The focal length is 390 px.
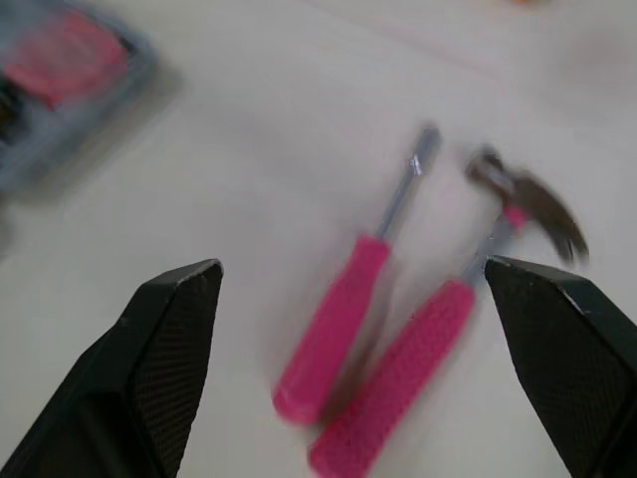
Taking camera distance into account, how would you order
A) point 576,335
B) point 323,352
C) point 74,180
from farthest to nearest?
point 74,180 → point 323,352 → point 576,335

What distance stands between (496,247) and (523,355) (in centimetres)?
12.4

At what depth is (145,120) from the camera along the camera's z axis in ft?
0.72

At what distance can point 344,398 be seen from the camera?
0.533 feet

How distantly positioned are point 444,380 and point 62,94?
9.31 inches

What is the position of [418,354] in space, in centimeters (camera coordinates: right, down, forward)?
(4.3, 4.8, 16.2)

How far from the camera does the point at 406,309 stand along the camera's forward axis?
0.18 meters

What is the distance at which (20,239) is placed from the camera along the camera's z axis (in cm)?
18.6

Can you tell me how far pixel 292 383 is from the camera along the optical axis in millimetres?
148

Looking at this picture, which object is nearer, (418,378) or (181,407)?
(181,407)

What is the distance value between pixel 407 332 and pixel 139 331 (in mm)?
128

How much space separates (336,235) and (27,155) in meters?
0.16

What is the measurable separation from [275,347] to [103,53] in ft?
0.64

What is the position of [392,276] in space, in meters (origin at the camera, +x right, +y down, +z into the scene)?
(0.036, 0.018, 0.187)

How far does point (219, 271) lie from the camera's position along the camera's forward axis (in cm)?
10.2

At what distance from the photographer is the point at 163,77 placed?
237 mm

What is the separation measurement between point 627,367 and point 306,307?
13.2 cm

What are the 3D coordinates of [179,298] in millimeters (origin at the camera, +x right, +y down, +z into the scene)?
(-26, 11, 75)

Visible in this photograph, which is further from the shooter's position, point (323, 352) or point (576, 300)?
point (323, 352)

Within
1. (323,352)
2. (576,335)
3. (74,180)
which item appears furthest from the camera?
(74,180)

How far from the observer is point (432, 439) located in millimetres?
154

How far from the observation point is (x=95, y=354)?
6.1 cm

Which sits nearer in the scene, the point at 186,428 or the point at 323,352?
the point at 186,428
